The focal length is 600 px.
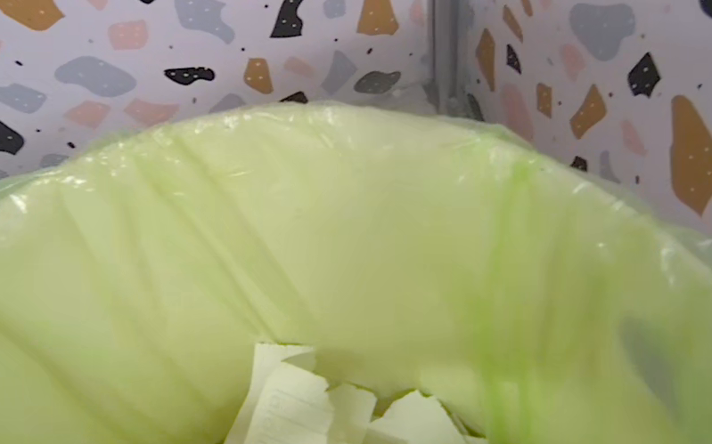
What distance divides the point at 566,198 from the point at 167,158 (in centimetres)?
11.8

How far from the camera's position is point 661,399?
166 millimetres

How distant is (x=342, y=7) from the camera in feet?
1.773

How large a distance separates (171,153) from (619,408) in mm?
159

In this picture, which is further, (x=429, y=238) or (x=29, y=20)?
(x=29, y=20)

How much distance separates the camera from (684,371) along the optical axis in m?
0.152

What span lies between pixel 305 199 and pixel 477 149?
0.063 metres

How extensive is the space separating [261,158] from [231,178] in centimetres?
1.3

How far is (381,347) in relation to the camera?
27.5 cm

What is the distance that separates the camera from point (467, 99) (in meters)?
0.611

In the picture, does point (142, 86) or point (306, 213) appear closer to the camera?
point (306, 213)

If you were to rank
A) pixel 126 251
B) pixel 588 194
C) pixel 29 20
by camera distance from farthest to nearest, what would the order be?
pixel 29 20 > pixel 126 251 > pixel 588 194

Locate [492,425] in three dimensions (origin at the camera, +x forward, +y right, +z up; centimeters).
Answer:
(28.1, 6.5, -9.1)

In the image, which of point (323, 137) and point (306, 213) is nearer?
point (323, 137)

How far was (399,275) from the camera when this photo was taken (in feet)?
0.746

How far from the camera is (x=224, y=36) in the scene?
523 millimetres

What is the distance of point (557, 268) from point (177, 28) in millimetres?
416

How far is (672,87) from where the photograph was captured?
33.3cm

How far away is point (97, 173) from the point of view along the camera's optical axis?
0.182m

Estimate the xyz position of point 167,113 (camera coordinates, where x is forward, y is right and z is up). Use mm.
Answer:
(558, -174, 92)

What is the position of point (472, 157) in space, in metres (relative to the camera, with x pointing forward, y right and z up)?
(0.170, 0.033, 0.017)

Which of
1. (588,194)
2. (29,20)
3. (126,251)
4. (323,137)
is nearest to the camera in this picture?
(588,194)

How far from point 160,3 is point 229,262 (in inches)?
12.99
